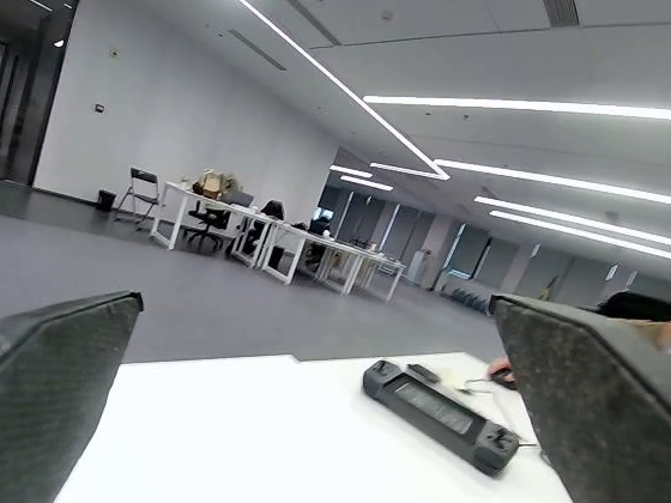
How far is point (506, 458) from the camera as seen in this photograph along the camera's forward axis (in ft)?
1.302

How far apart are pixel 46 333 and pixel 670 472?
98mm

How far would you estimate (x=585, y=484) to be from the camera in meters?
0.063

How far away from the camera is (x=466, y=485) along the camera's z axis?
38.7 centimetres

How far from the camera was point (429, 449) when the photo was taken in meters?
0.428

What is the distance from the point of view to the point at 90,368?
72mm

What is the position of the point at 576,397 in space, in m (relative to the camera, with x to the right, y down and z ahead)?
(0.042, 0.026, 0.065)

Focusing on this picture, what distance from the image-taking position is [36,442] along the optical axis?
5.6 centimetres

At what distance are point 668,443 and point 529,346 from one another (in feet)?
0.105

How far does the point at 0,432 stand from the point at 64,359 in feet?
0.055

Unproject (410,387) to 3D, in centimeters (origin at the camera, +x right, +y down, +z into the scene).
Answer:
(10.5, 19.1, 50.2)

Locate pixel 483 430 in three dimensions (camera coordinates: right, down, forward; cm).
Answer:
(17.9, 21.8, 43.7)

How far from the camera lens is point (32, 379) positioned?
0.057 m

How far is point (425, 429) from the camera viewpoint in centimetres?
45.4

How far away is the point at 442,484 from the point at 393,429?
85 mm

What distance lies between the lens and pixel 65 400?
0.208 feet

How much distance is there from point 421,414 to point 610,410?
1.465 ft
